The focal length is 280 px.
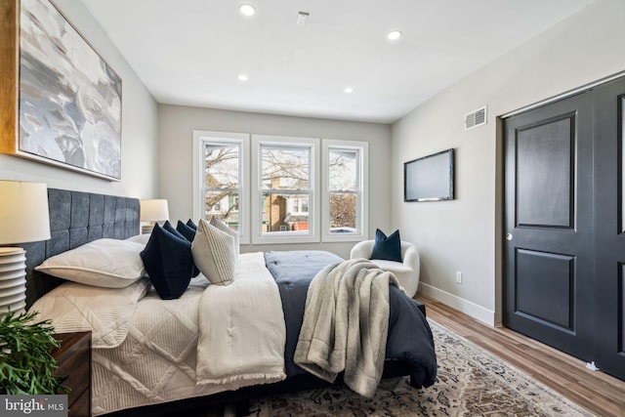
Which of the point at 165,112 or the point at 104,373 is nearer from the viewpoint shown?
the point at 104,373

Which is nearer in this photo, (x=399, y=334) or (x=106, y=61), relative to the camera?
(x=399, y=334)

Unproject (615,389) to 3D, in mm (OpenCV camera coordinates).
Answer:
(1946, 1159, 1795)

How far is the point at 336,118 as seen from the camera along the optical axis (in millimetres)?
4422

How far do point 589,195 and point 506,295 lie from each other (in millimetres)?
1185

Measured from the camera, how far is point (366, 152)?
15.0ft

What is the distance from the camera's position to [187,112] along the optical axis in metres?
3.91

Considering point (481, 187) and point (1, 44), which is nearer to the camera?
point (1, 44)

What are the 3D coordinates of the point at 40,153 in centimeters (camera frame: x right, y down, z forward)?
(-146, -29, 150)

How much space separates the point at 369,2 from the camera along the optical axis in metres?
1.98

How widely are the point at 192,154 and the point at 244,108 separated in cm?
98

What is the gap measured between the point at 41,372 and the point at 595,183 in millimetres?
3160

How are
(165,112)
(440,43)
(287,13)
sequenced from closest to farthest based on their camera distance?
(287,13) → (440,43) → (165,112)

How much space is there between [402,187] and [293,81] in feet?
7.56

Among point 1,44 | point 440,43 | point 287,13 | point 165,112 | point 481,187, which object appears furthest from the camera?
point 165,112

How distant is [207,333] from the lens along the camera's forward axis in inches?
56.1

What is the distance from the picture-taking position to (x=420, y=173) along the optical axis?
12.8ft

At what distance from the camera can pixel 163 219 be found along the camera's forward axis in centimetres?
303

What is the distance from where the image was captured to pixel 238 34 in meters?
2.35

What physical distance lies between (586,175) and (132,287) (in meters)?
3.19

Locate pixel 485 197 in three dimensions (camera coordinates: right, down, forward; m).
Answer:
(1.79, -0.11, 2.89)

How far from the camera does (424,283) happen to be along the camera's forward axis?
388cm

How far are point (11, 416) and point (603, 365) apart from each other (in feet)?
10.4
